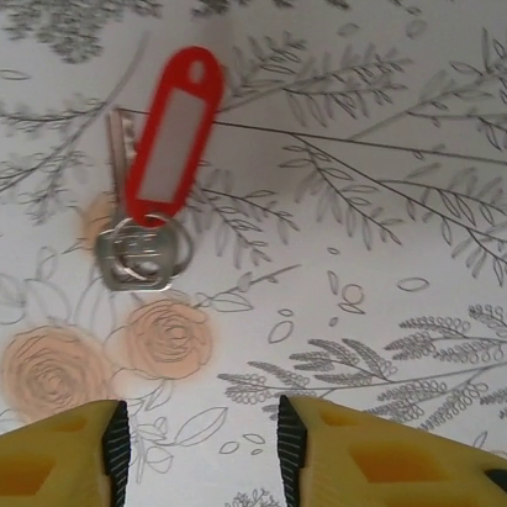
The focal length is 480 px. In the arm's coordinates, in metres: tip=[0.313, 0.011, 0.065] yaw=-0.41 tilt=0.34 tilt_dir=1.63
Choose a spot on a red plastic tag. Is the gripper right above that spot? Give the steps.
Red plastic tag: pixel (189, 91)
Going straight down, the gripper lands at: (228, 330)
Gap right in the picture ≈ -0.008 m
Gap up in the picture ≈ 0.068 m
Picture right, in the arm's axes = (cos(yaw), sin(yaw)) = (cos(-0.41), sin(-0.41)) = (0.917, -0.399)
Picture up, in the arm's axes = (-sin(yaw), cos(yaw)) = (0.399, 0.917)
Move = gap right × picture right + gap up × picture up = -0.008 × (0.917, -0.399) + 0.068 × (0.399, 0.917) = (0.020, 0.066) m
Goal = tip + move = (0.313, 0.011) + (0.020, 0.066) = (0.333, 0.077) m
Length of the move = √(0.020² + 0.066²) = 0.069 m
Lined up (within 0.02 m)? 0.069 ≥ 0.02, so no
